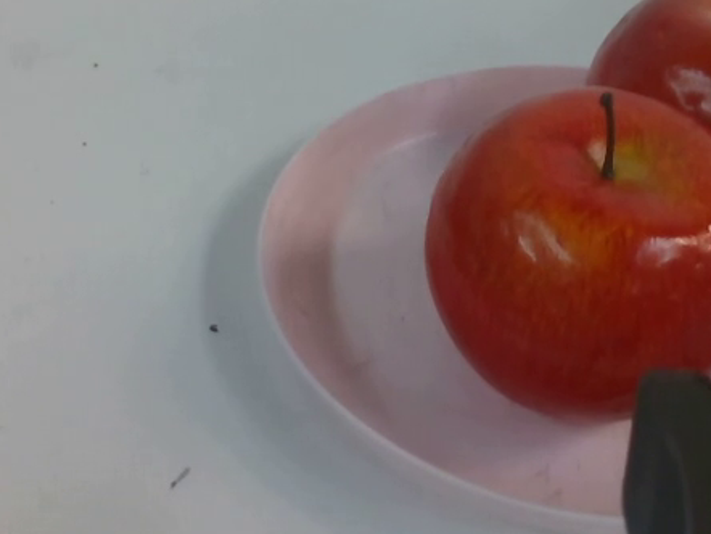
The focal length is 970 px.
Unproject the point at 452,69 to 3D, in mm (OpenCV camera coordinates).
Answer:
(38, -77, 376)

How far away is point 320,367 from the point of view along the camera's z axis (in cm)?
26.0

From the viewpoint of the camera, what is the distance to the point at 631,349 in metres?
0.204

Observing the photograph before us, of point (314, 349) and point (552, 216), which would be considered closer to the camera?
point (552, 216)

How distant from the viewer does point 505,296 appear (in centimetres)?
21.0

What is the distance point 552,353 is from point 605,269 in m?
0.022

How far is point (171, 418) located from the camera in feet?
0.843

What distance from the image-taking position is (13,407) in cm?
26.1

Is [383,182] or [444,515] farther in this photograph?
[383,182]

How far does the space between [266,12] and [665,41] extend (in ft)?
0.670

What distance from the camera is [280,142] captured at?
34.3cm

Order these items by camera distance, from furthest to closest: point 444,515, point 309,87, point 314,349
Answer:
point 309,87
point 314,349
point 444,515

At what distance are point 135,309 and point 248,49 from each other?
146mm

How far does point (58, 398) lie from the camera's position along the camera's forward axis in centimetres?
26.3

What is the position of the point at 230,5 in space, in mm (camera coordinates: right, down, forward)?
(-54, -112, 414)

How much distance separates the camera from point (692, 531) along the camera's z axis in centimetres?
7.8

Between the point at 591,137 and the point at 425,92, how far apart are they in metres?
0.119

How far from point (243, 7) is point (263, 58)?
0.043 metres

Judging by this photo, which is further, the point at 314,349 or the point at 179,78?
the point at 179,78

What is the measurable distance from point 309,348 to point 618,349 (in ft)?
0.295

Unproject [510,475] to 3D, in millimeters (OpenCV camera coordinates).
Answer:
(38, 51, 241)

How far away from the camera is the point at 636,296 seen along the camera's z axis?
0.655 feet

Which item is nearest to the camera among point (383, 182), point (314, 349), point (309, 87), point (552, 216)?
point (552, 216)
